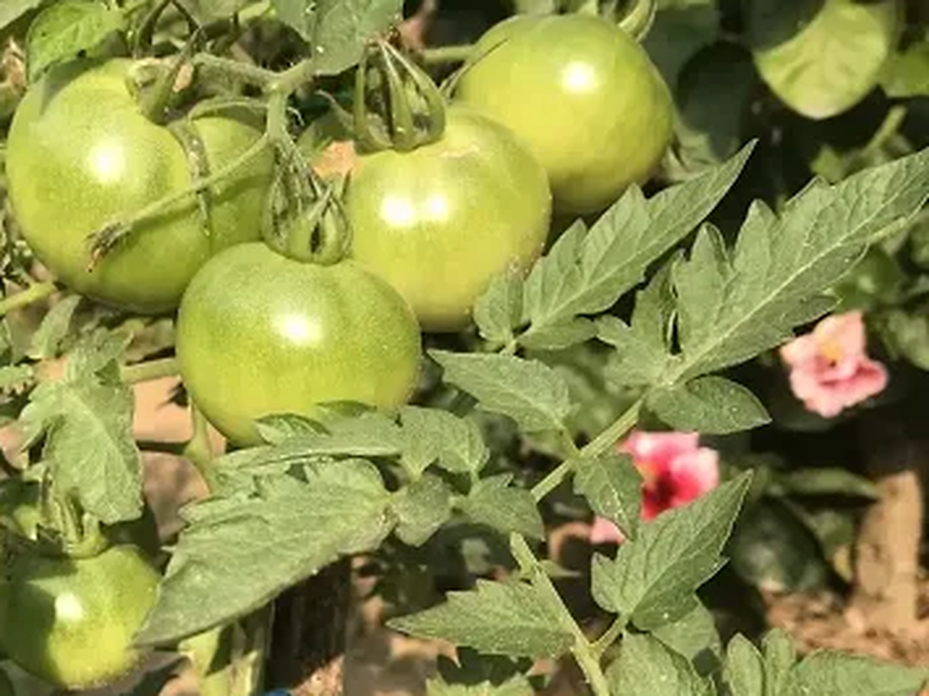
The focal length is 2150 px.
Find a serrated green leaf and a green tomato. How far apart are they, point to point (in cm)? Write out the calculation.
Serrated green leaf: at (265, 548), depth ≈ 49.1 cm
Green tomato: at (119, 181), depth ≈ 56.4 cm
Offset in the image plane ≈ 10.2 cm
Depth offset = 56.4 - 49.1 = 7.3 cm
Distance = √(offset in the image plane² + depth offset²) = √(10.2² + 7.3²) = 12.5 cm
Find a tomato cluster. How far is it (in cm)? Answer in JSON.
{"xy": [276, 289], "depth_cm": 54.8}
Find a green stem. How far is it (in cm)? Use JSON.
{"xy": [579, 637], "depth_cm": 54.3}
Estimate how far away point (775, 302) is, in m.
0.55
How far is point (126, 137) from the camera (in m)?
0.57
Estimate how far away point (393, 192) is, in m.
0.58
